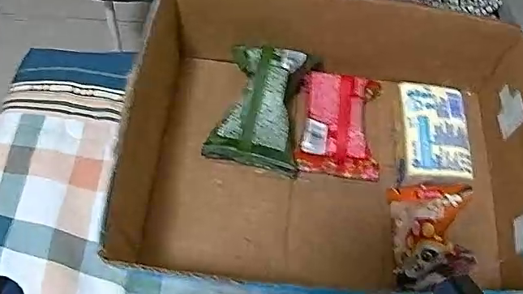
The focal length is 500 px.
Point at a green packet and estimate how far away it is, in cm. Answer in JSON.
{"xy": [255, 110], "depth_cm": 41.8}
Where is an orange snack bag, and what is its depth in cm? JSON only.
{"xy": [430, 232], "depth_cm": 35.5}
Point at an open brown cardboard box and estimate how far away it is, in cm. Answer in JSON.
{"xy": [336, 232], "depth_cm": 40.9}
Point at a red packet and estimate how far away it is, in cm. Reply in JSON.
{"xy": [336, 126], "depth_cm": 42.9}
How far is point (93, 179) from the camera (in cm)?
42.8
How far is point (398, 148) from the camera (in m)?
0.424
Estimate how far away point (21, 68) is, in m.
0.517
